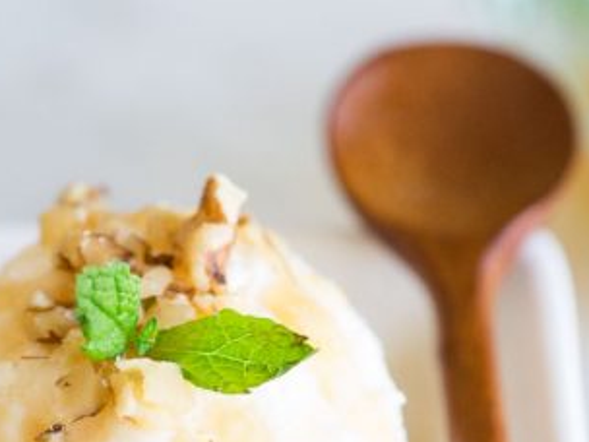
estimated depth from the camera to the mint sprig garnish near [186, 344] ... 40.8 centimeters
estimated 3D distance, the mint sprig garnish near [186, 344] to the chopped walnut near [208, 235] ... 1.9 centimeters
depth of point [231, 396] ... 40.8 centimeters
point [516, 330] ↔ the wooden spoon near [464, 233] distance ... 2.1 centimeters
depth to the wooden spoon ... 47.4 centimeters
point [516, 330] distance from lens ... 45.9 centimeters
